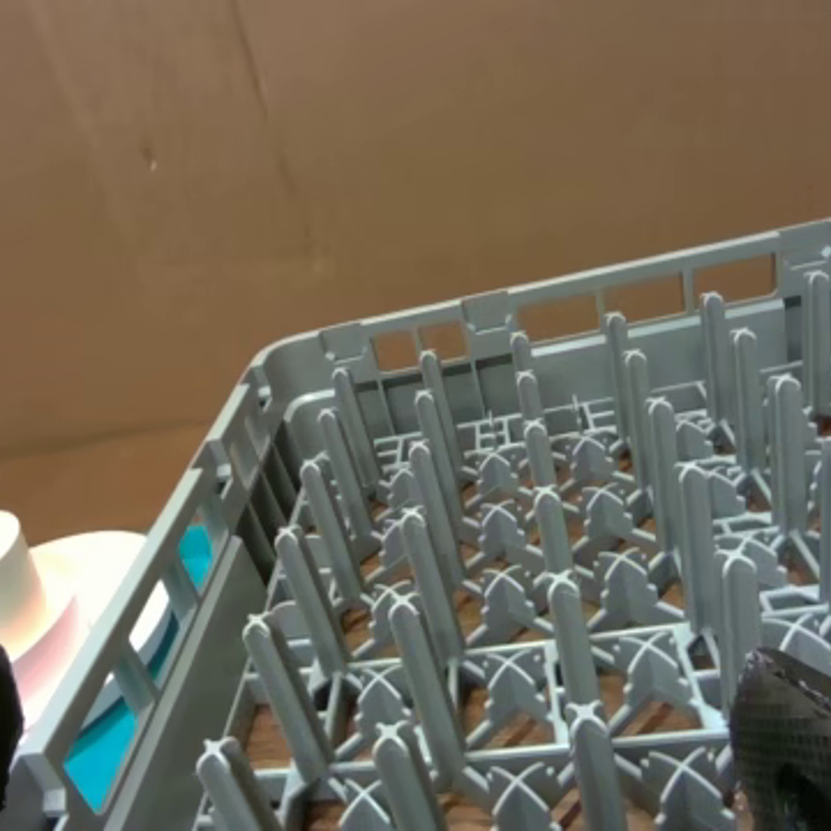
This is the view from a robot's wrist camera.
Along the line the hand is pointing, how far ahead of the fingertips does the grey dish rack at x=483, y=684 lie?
16 cm
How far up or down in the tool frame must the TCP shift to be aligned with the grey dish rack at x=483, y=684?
16 cm down
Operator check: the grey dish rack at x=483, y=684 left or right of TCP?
Right
